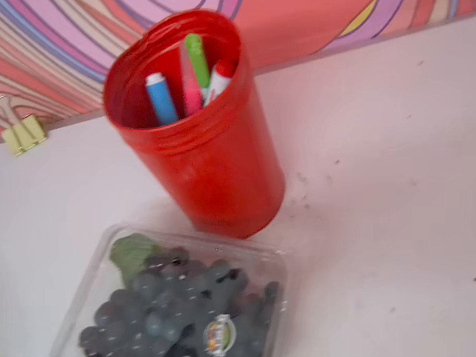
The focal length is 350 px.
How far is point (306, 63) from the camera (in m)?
0.428
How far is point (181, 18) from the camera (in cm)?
26.5
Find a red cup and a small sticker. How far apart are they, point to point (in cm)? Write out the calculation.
Red cup: pixel (208, 156), depth: about 24.4 cm
Small sticker: pixel (221, 333), depth: about 23.5 cm
Offset in the image plane: about 11.4 cm
Depth offset = 24.4 - 23.5 = 0.9 cm
Distance = sqrt(offset in the image plane^2 + depth offset^2) = sqrt(11.4^2 + 0.9^2) = 11.4 cm
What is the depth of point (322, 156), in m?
0.360
